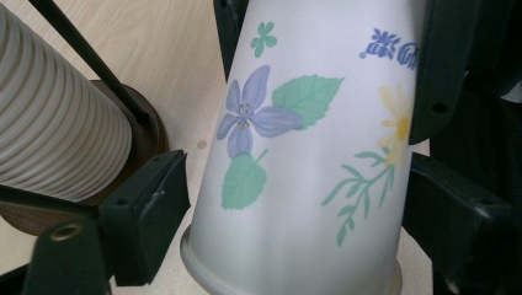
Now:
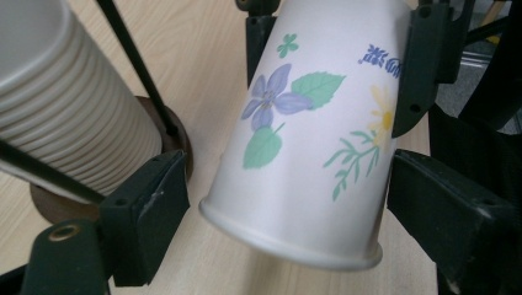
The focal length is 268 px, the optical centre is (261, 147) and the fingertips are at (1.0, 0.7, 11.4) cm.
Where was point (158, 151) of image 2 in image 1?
[128, 143]
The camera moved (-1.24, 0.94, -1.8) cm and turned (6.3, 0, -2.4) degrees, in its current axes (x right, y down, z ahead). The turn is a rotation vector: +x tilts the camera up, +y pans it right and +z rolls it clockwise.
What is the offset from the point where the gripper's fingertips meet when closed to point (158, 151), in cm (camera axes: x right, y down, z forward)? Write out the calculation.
In image 1: (128, 143)
Lens distortion: small
Corrected for the turn = (128, 143) rotated by (-6.3, 0, 2.4) degrees = (127, 167)
Parallax in x = 127 − 158 = -31 px
Pixels from centre = 127 − 261 = -134 px
Depth = (focal length × move right − pixels from centre × move ahead) / parallax = (268 × (-1.24) − (-134) × (-1.8)) / (-31) = (-332.32 − 241.2) / (-31) = -573.52 / (-31) = 18.5 cm
Right of the camera = (x − centre x) × depth / focal length = (158 − 261) × 18.5 / 268 = -7.1 cm
Down from the camera = (y − centre y) × depth / focal length = (151 − 147) × 18.5 / 268 = 0.3 cm
From the fingertips = (right, down, depth) − fingertips = (-7.1, 0.3, 18.5) − (1.0, 0.7, 11.4) = (-8.1, -0.4, 7.1) cm
Between the fingers? no
